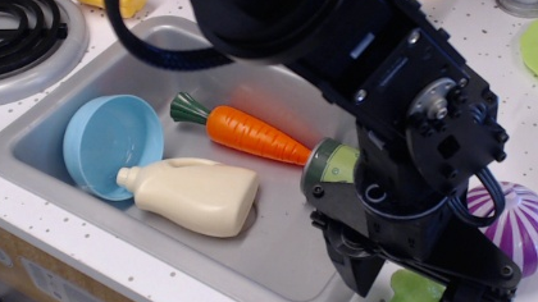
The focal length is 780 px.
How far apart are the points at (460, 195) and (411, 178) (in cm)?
6.8
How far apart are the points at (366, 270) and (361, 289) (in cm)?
1.2
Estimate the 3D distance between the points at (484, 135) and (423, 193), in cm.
3.5
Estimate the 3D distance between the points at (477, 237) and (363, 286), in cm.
8.2
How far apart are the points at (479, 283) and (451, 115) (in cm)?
10.4
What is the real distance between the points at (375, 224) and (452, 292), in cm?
4.9
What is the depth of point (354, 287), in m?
0.39
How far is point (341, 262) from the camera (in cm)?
37.1
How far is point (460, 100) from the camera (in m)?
0.25
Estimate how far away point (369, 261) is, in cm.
38.9
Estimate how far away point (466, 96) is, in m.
0.25
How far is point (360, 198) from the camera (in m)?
0.30
